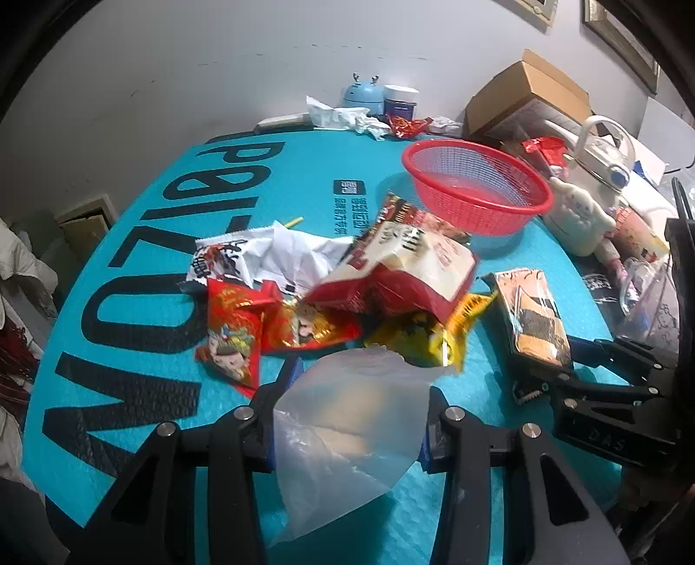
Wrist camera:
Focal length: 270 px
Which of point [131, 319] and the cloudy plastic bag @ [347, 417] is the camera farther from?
Point [131, 319]

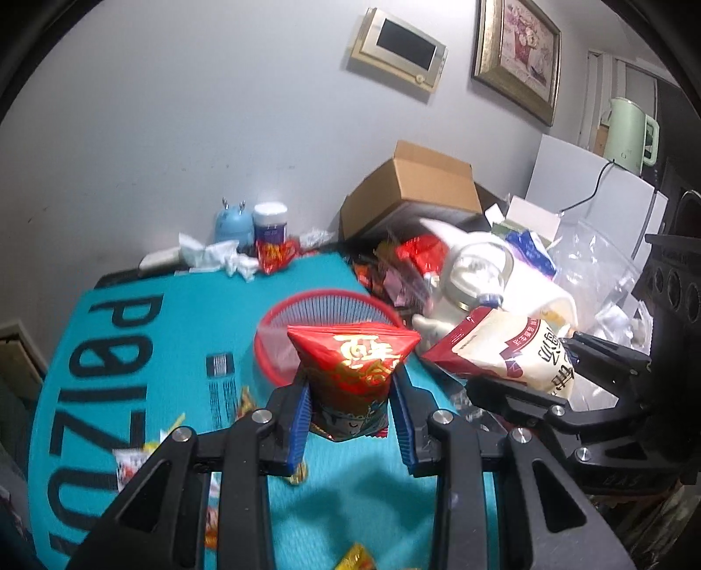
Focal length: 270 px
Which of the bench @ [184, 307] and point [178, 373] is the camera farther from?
The bench @ [184, 307]

